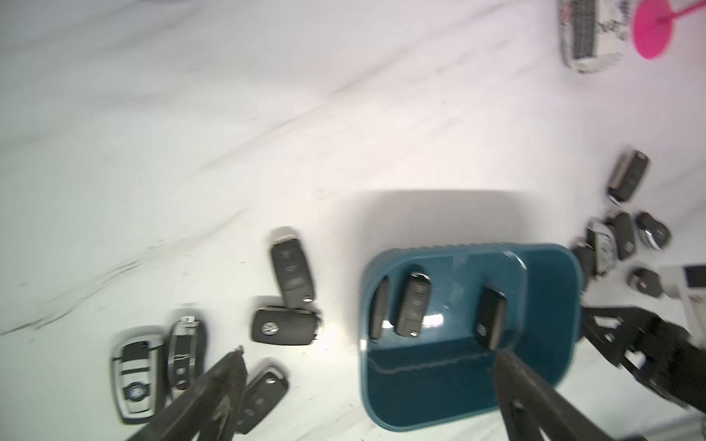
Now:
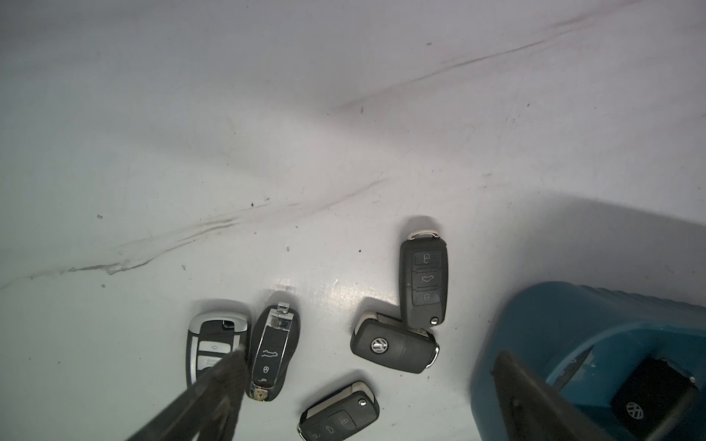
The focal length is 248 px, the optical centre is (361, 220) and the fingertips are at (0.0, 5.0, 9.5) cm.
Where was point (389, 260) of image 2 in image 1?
[266, 263]
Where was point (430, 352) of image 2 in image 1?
[312, 324]
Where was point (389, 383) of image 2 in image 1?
[296, 362]
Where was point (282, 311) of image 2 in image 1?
[187, 321]
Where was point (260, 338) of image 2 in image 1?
[173, 347]
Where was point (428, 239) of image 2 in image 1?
[287, 241]
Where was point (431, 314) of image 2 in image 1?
[303, 294]
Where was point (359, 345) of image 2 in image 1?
[255, 332]
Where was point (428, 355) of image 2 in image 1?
[312, 326]
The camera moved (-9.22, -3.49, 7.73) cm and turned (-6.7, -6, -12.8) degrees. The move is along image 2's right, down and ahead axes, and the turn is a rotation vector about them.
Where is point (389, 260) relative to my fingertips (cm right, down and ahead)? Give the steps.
Same point in image 1: (266, 263)
Lens distortion: small
With the camera's turn undone = (266, 263) rotated by (6.7, 6, 12.8) degrees = (292, 215)
Shift in x = 292 − 389 = -97 px
Pixels from centre = 292 − 361 = -69 px
Depth = (focal length × move right − pixels from centre × move ahead) ÷ shift = (248 × (-9.22) − (-69) × 7.73) ÷ (-97) = (-2286.56 − (-533.37)) ÷ (-97) = -1753.19 ÷ (-97) = 18.1 cm
Right of the camera ≈ 2.1 cm
Down from the camera ≈ 2.7 cm
Offset = (right, down, depth) − fingertips = (2.1, 2.7, 18.1) − (0.0, 5.0, 9.5) = (2.1, -2.3, 8.6) cm
Between the fingers? no
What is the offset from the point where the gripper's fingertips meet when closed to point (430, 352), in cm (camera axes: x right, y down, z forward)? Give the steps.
Same point in image 1: (312, 324)
Lens distortion: small
With the camera's turn undone = (312, 324) rotated by (6.7, 6, 12.8) degrees = (322, 280)
Shift in x = 322 − 430 = -108 px
Pixels from centre = 322 − 361 = -39 px
Depth = (focal length × move right − pixels from centre × move ahead) ÷ shift = (248 × (-9.22) − (-39) × 7.73) ÷ (-108) = (-2286.56 − (-301.47)) ÷ (-108) = -1985.09 ÷ (-108) = 18.4 cm
Right of the camera ≈ 5.1 cm
Down from the camera ≈ 9.2 cm
Offset = (right, down, depth) − fingertips = (5.1, 9.2, 18.4) − (0.0, 5.0, 9.5) = (5.1, 4.2, 8.9) cm
Between the fingers? no
